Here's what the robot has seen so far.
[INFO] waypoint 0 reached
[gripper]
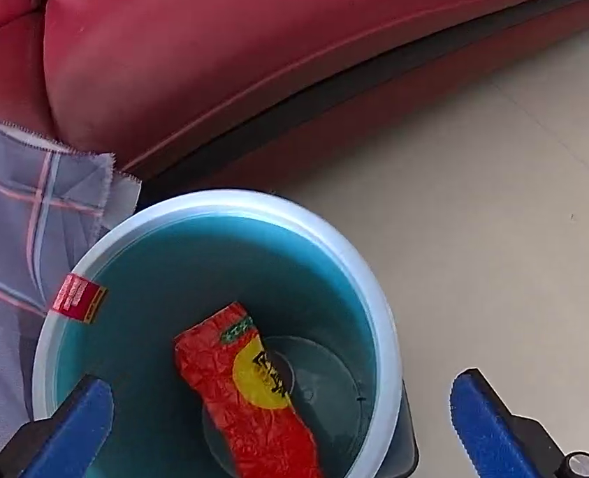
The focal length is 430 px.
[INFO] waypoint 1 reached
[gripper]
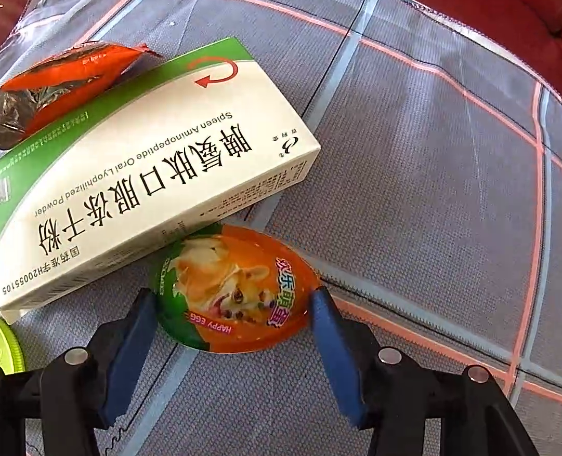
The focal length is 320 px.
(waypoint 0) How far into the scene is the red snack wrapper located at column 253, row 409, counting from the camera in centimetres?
about 34.8 centimetres
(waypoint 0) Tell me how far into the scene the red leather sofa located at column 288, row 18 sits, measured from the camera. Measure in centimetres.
about 44.9 centimetres
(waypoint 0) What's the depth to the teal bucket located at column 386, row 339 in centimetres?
about 21.4 centimetres
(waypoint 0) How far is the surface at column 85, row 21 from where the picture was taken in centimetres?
about 51.2 centimetres
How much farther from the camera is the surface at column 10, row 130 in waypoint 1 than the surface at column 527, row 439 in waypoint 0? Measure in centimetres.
2.1 centimetres
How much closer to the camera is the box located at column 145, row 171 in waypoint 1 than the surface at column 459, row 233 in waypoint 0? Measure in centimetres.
59.4 centimetres
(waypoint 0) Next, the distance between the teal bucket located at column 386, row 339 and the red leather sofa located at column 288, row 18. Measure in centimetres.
about 38.9 centimetres
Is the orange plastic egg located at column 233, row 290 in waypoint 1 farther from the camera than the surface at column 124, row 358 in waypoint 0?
no
